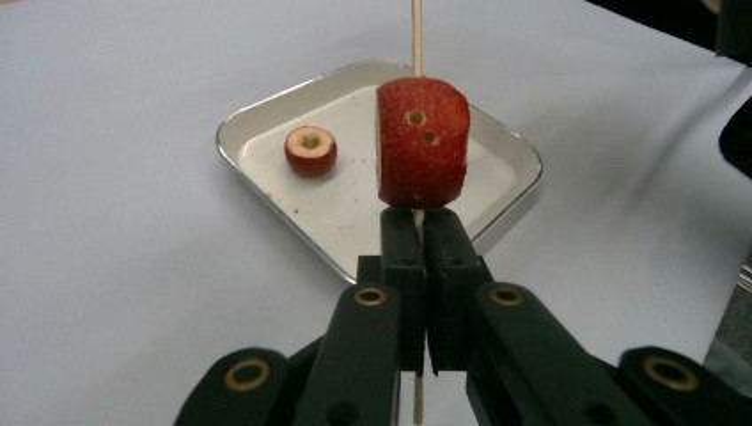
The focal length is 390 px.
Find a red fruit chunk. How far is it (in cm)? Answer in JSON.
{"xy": [421, 105], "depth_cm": 8.7}
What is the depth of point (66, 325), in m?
0.16
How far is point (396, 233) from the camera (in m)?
0.09
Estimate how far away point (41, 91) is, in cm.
24.7
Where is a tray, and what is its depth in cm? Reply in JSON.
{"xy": [330, 206], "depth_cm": 20.9}
